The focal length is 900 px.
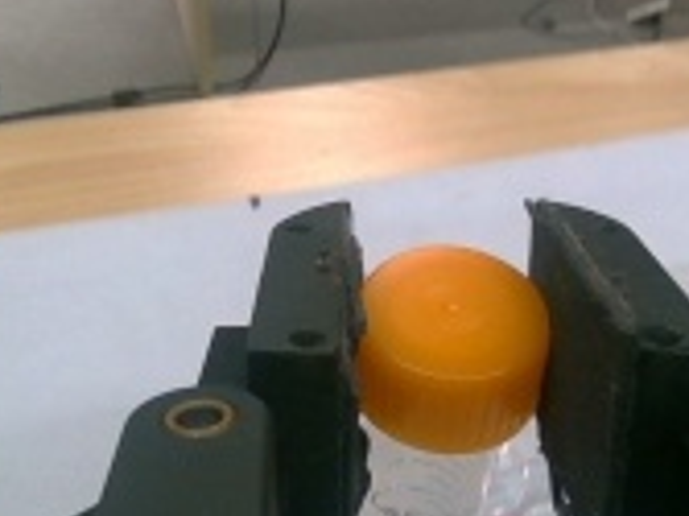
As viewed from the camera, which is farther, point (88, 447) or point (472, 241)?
point (472, 241)

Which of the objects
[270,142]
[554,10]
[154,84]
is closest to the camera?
[270,142]

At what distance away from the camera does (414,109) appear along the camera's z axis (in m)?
0.42

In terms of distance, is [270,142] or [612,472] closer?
[612,472]

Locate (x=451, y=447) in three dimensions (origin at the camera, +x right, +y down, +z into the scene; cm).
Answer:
(1.2, 2.1, 9.9)

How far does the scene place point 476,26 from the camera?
1886 mm

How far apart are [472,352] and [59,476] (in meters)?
0.18

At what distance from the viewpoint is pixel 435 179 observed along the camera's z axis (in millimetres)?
346

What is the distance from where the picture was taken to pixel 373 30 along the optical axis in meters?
1.85

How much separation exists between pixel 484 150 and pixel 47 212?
0.19 meters

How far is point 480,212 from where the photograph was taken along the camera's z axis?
0.33m

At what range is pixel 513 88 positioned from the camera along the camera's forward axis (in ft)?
1.43

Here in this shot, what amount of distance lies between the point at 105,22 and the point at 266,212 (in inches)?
64.59

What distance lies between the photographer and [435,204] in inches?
13.17

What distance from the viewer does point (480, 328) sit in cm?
9.8

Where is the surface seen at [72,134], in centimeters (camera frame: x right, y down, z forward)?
(-11.9, -5.4, 39.3)

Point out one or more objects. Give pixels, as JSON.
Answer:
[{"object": "clear plastic tube", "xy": [451, 344]}]

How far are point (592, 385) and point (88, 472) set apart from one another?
0.19 meters
